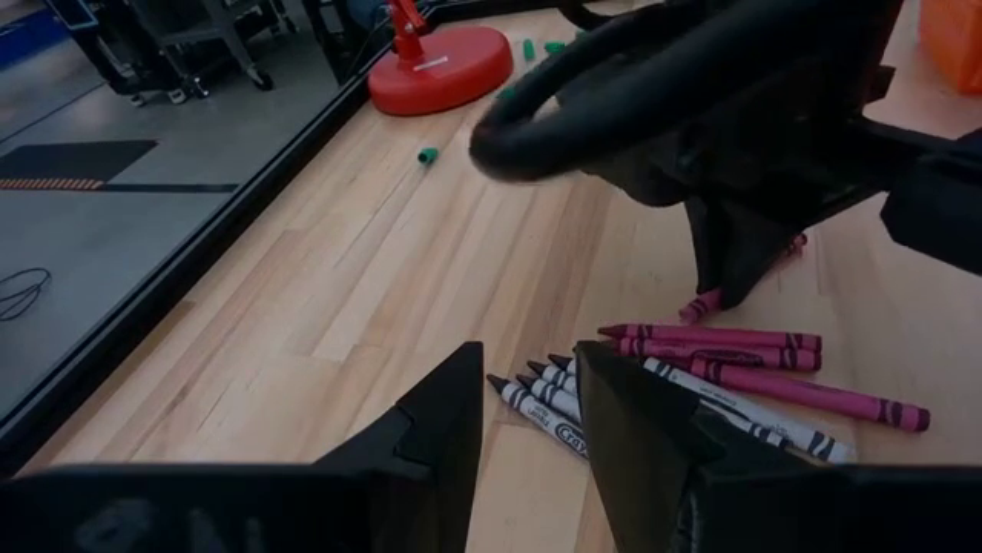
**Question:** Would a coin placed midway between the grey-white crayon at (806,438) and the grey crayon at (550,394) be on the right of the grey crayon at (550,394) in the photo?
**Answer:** yes

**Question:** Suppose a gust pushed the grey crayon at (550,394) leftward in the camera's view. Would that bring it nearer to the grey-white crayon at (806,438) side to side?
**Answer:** no

